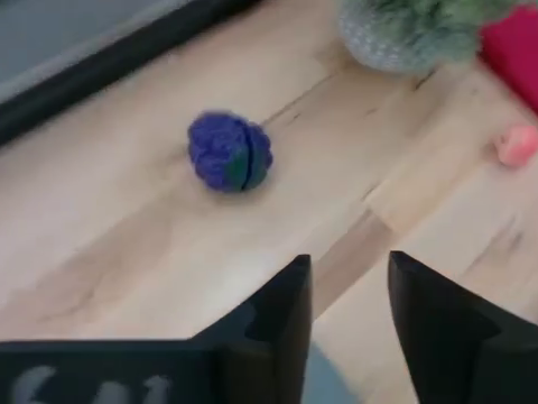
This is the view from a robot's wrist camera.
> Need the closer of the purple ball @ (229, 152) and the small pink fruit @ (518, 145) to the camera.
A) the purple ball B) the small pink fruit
A)
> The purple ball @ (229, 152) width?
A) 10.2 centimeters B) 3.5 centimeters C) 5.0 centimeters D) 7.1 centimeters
C)
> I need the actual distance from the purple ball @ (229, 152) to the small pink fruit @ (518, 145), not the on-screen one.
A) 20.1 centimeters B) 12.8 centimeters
A)
